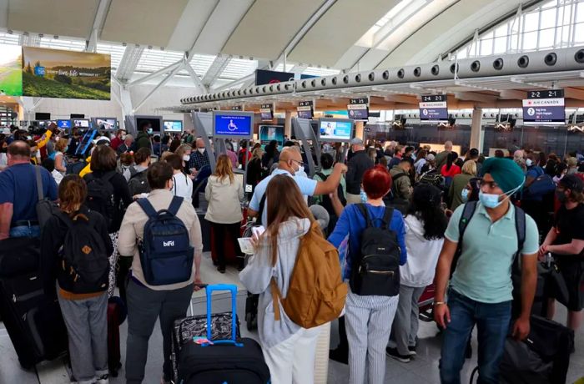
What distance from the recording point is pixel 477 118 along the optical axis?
14461 millimetres

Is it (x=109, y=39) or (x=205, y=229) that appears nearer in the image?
(x=205, y=229)

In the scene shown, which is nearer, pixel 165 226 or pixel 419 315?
pixel 165 226

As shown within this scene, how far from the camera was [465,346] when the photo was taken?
2.54 meters

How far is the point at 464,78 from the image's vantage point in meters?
10.6

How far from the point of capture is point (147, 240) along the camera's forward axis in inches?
101

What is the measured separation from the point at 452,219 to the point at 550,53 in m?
7.63

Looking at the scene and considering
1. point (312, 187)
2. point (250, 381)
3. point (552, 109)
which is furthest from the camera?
point (552, 109)

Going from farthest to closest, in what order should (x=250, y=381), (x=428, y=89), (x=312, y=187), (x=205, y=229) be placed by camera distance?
1. (x=428, y=89)
2. (x=205, y=229)
3. (x=312, y=187)
4. (x=250, y=381)

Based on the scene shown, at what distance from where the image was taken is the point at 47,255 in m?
2.70

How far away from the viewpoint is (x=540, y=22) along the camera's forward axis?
89.4ft

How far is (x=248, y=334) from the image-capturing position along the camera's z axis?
12.7ft

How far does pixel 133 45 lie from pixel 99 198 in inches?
984

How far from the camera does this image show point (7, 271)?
3027 millimetres

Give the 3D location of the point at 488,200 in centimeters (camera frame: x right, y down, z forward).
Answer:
(98, 4, 233)

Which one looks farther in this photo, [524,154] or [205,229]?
[524,154]

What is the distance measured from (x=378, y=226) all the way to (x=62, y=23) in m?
25.8

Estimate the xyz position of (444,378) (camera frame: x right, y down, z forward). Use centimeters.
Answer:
(84, 103, 256)

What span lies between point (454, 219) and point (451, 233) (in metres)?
0.07

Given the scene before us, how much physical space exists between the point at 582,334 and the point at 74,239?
4148 mm

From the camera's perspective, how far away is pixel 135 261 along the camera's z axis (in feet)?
8.91

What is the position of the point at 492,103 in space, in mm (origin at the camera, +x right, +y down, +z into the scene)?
(6045, -2652, 14023)

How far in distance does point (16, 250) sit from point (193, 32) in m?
26.0
